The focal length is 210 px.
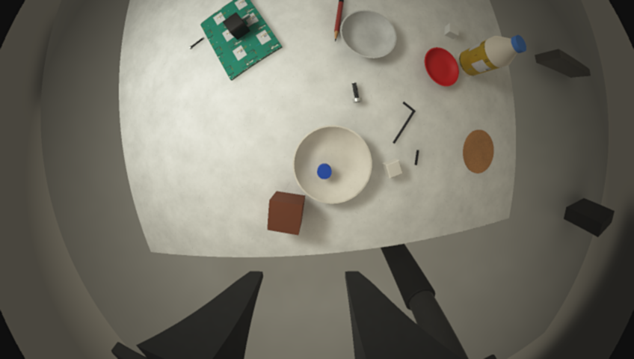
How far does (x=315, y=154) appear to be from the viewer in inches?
16.07

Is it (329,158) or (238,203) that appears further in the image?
(238,203)

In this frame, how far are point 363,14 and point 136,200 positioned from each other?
2.411ft

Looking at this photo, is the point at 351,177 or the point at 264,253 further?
the point at 264,253

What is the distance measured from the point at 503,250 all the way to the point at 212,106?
219.9cm

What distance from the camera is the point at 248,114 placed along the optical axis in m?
0.399

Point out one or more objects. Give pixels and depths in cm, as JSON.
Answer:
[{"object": "cylinder", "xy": [324, 171], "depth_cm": 39.4}, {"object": "bowl", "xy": [341, 160], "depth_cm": 40.9}, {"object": "cube", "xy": [285, 212], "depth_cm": 37.7}, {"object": "hex key", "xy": [406, 123], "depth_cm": 38.7}, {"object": "block", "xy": [392, 168], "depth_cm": 38.5}, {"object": "bolt", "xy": [356, 93], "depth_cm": 37.1}]

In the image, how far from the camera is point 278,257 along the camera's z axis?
1324 millimetres

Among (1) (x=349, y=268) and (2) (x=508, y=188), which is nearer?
(2) (x=508, y=188)

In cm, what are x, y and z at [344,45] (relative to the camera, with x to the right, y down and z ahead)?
(5.4, -26.4, 36.2)

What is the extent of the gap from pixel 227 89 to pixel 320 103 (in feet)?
0.642

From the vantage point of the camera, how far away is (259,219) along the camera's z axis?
17.61 inches

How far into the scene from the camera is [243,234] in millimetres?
457

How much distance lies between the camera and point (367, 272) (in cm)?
133.1

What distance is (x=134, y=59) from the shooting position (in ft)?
1.200

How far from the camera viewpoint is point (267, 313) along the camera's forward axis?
145.9 centimetres

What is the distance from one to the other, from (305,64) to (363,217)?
0.333 meters

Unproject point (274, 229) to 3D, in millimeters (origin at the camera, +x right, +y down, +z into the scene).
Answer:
(-80, 93, 385)
